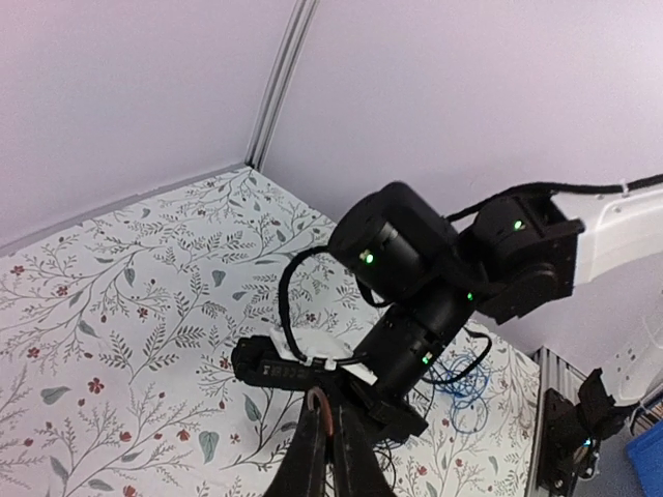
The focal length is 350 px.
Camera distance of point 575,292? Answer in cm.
53.7 centimetres
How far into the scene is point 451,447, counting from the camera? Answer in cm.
36.4 centimetres
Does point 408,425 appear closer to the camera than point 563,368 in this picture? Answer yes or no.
yes
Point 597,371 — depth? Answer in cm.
35.6 centimetres
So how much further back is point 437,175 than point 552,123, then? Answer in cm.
13.2 centimetres
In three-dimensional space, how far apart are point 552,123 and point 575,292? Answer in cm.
30.6 centimetres
